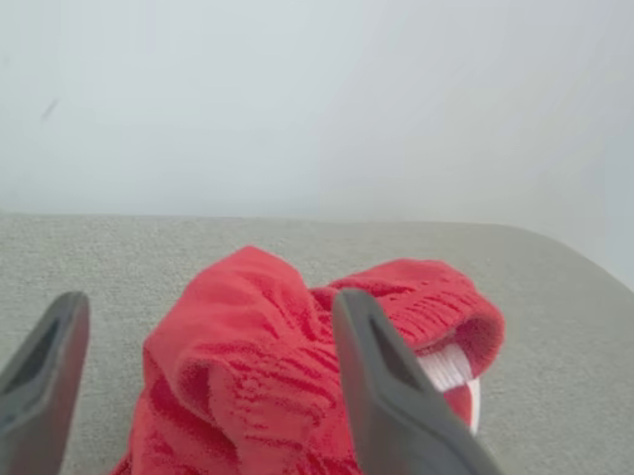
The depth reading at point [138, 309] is 283 millimetres.
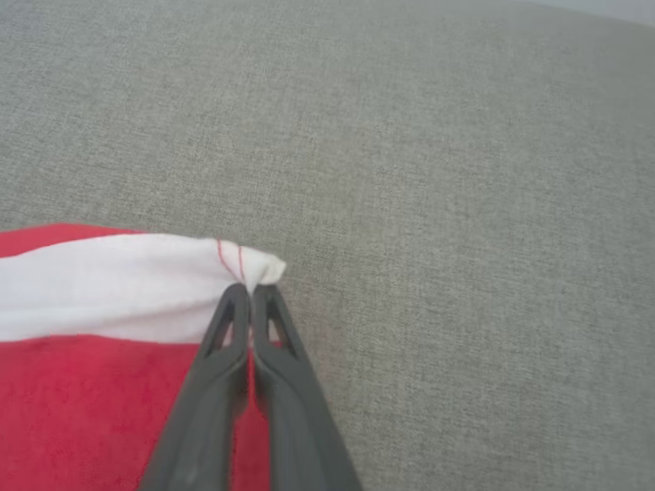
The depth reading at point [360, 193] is 187 millimetres.
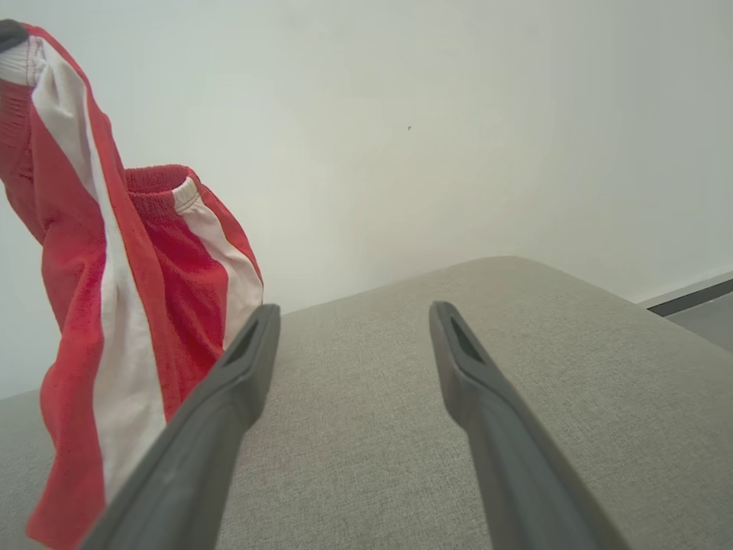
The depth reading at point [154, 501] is 57 millimetres.
